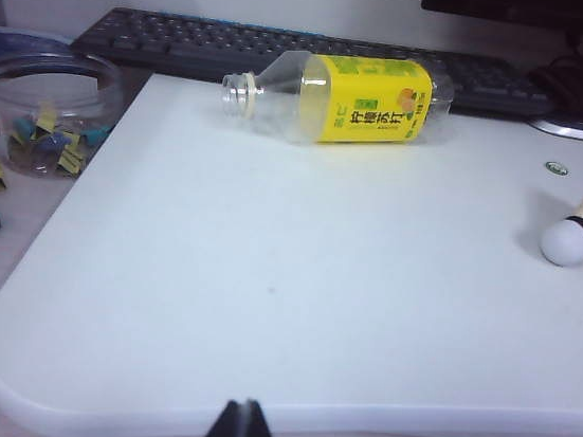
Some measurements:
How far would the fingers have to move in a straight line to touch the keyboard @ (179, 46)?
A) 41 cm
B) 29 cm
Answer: A) 41 cm
